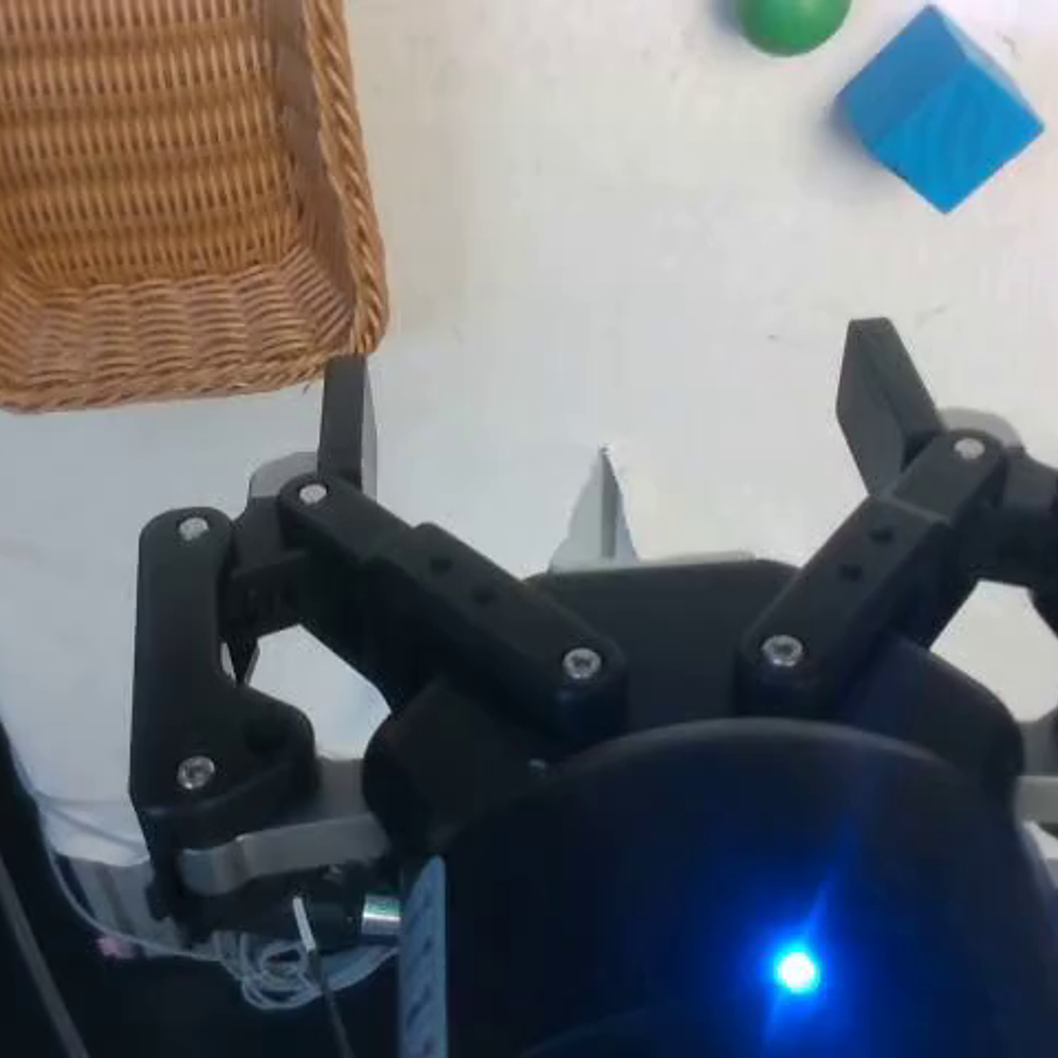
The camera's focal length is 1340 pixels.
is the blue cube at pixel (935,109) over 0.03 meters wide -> yep
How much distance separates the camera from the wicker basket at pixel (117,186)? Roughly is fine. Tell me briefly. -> Approximately 0.57 meters.
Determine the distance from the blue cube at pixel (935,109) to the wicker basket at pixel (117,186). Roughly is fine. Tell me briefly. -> Estimated: 0.33 meters.
